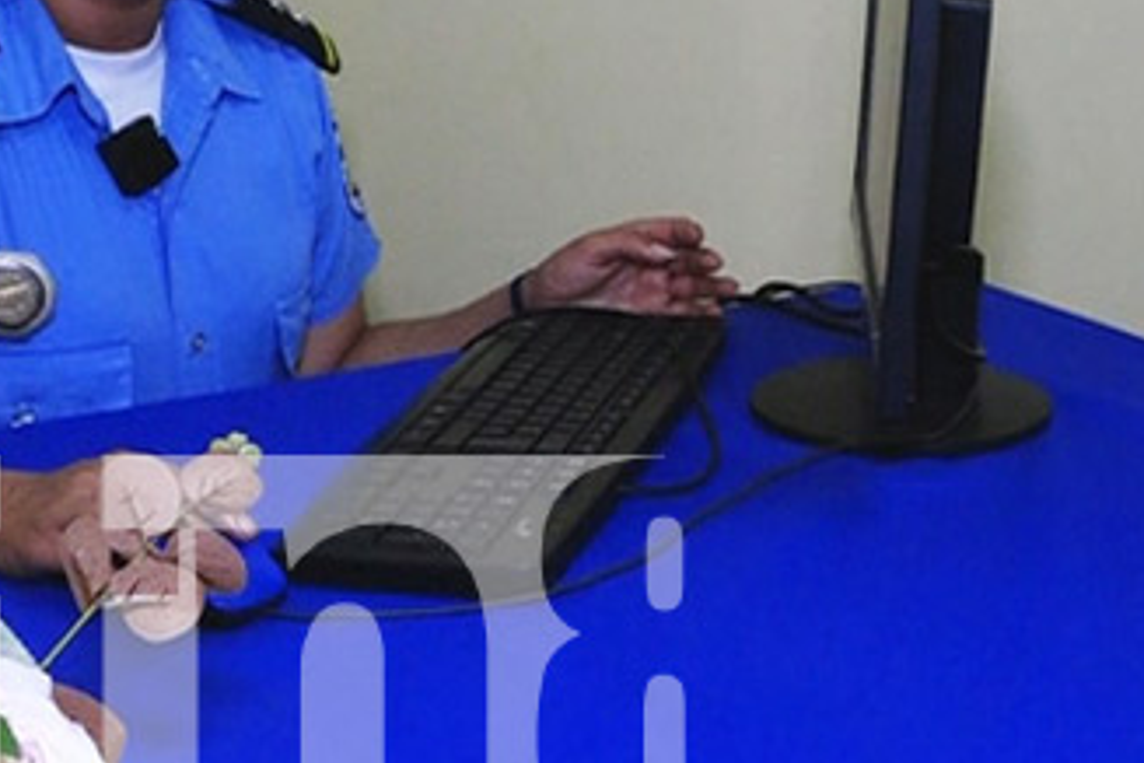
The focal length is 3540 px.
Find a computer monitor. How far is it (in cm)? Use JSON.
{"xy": [914, 194], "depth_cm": 179.9}
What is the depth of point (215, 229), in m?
2.255
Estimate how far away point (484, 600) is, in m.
1.709
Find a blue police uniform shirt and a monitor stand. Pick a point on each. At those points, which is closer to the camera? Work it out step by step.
Blue police uniform shirt: pixel (47, 194), depth ≈ 218.4 cm
Monitor stand: pixel (862, 428), depth ≈ 192.6 cm
Compare the depths: 192.6 < 218.4
Closer to the camera: monitor stand
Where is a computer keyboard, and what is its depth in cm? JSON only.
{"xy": [505, 453], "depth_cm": 185.2}
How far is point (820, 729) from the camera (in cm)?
159.7
